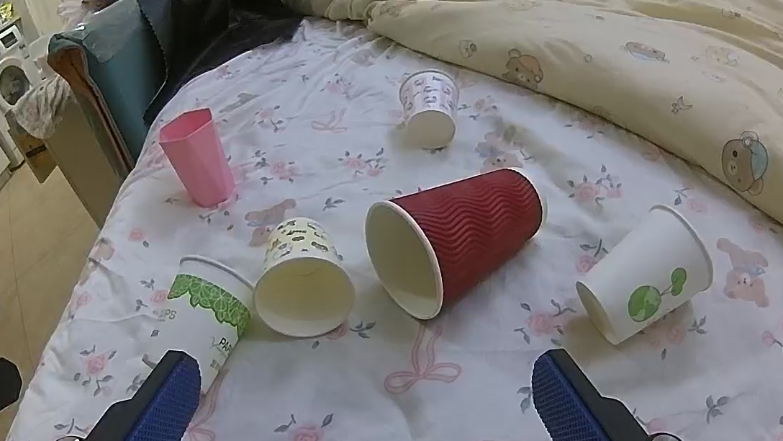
- Would the lens need a shorter focus distance for the small white cup seen at (429, 109) than for the red ribbed cup seen at (456, 240)?
A: yes B: no
- B: no
- Suppose you trimmed away the left half of the picture. Would most of the white globe-print cup seen at (647, 274) remain?
A: yes B: no
- A: yes
- Would a person facing the camera see the red ribbed cup seen at (456, 240) to the left of the white globe-print cup seen at (647, 274)?
A: yes B: no
- B: no
